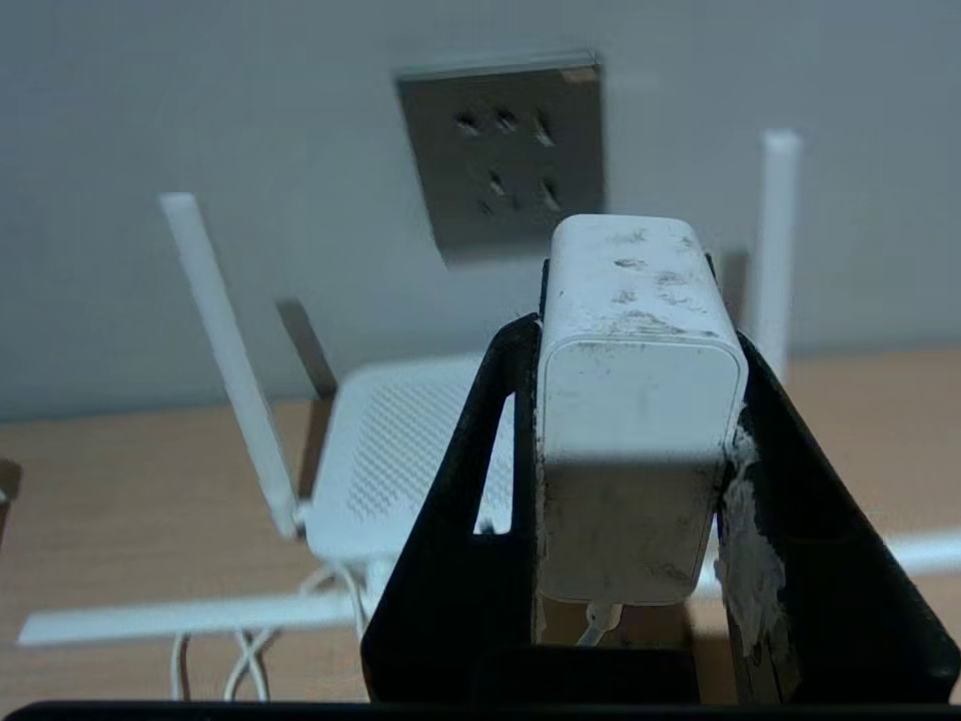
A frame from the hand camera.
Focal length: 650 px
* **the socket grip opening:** 8.2cm
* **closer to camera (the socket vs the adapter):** the adapter
